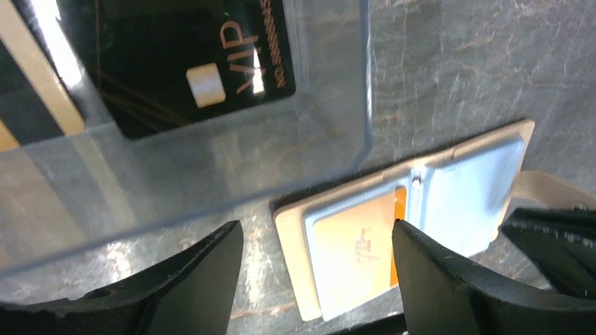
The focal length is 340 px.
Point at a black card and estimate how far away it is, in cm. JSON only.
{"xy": [186, 58], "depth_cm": 11.1}
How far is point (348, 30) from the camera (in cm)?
12.7
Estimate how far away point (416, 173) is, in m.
0.182
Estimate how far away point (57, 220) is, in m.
0.126
